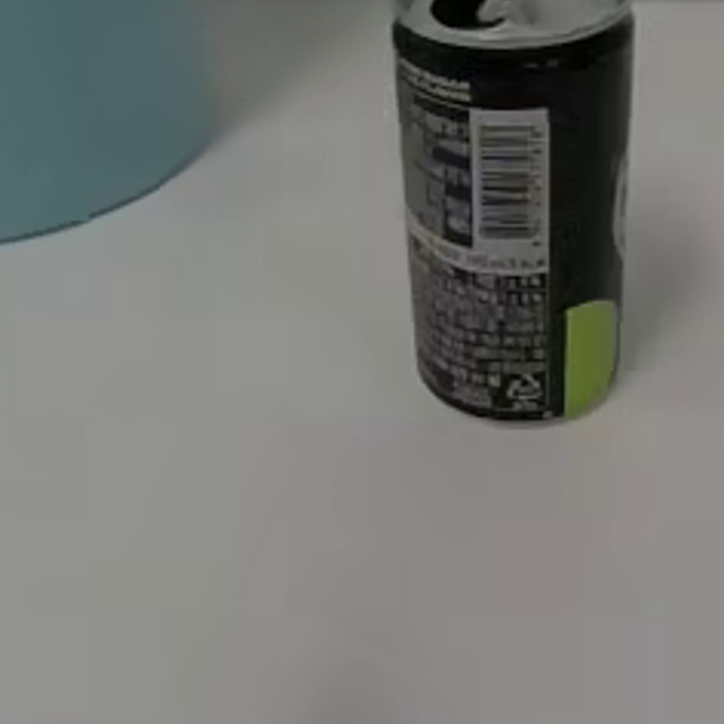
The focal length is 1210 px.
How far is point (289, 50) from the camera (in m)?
0.490
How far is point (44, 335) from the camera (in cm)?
33.4
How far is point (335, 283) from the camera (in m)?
0.348
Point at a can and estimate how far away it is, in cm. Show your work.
Location: (510, 102)
Opposite edges: (406, 185), (624, 185)
Span in the image = 624 - 406 = 218 px
Physical span ≈ 4.8 cm
Depth = focal length × physical span / span in the image = 1210 × 4.8 / 218 = 26.6 cm
